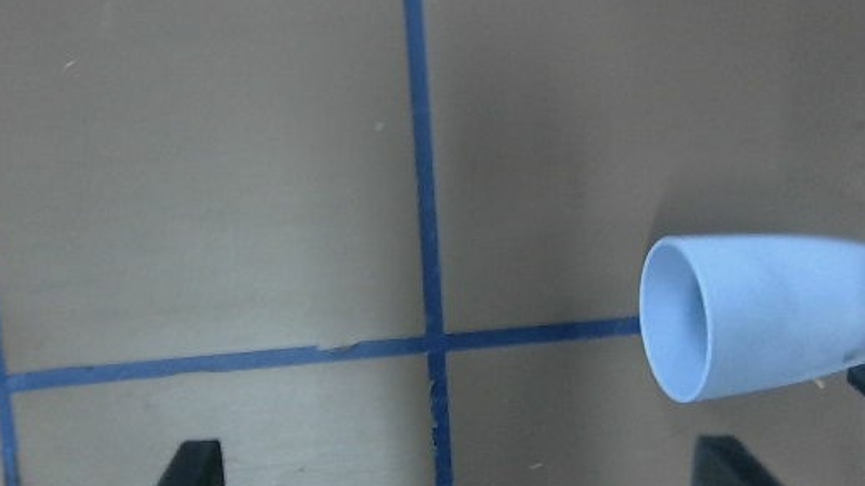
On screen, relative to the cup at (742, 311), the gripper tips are lower.
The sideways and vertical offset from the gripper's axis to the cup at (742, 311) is 136 mm to the right and 22 mm down.
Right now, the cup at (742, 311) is 236 mm from the gripper tips.
